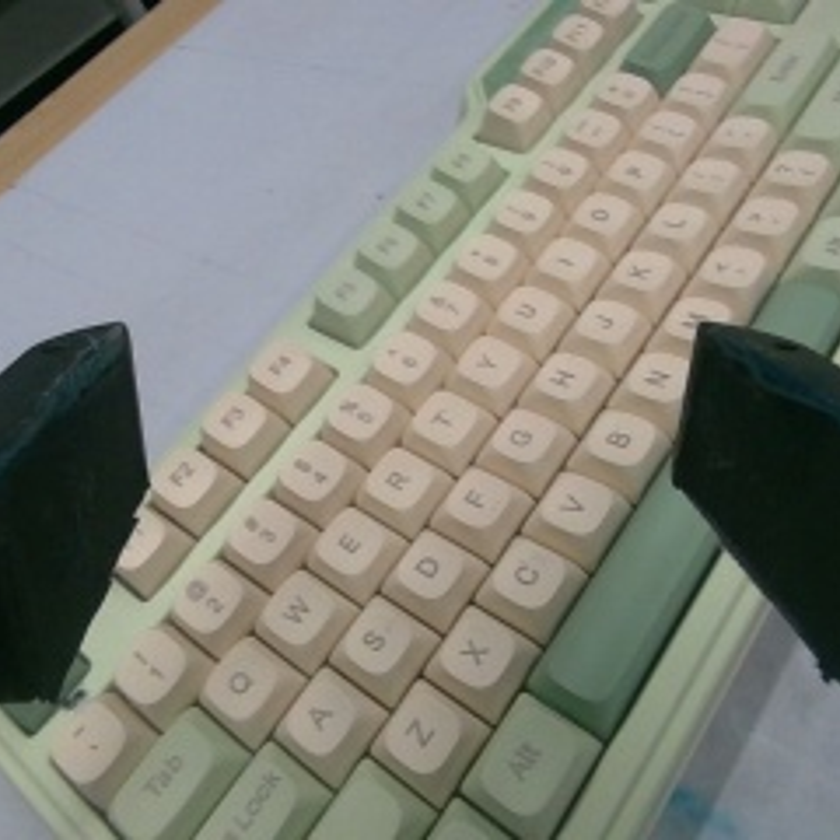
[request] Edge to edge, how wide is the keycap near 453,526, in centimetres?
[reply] It measures about 1.7 cm.
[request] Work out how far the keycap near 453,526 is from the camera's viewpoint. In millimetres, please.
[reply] About 170 mm.
